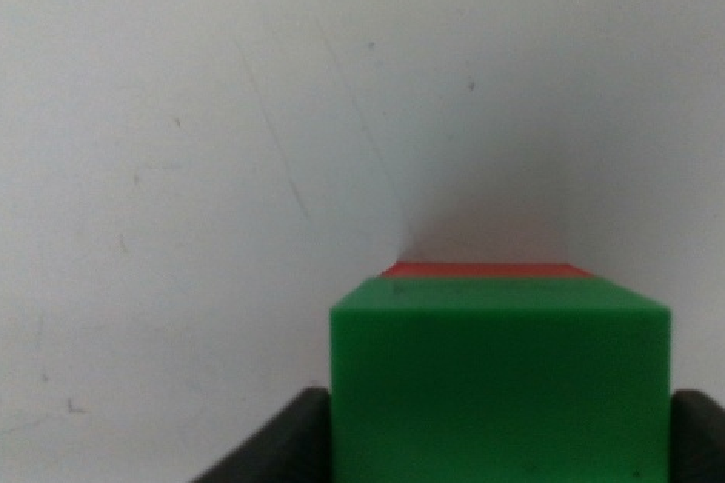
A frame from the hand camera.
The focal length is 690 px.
Question: How far would my fingertips travel in a straight line to get to the green cube at pixel column 502, row 402, in inches?
Answer: 0.7 inches

